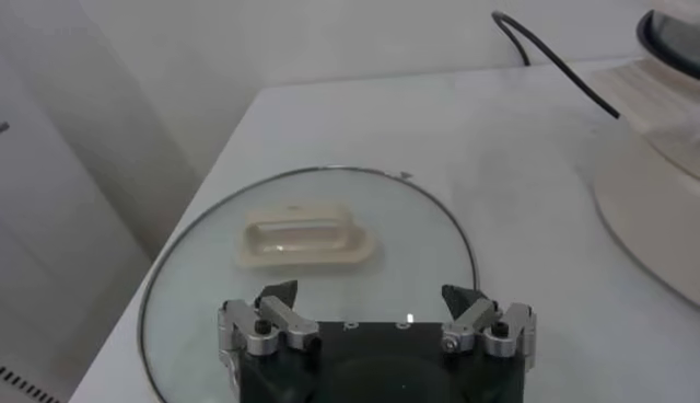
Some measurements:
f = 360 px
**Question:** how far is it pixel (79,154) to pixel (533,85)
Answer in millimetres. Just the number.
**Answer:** 854

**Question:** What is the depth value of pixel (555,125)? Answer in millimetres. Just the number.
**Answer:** 445

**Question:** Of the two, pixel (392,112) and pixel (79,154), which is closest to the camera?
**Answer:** pixel (392,112)

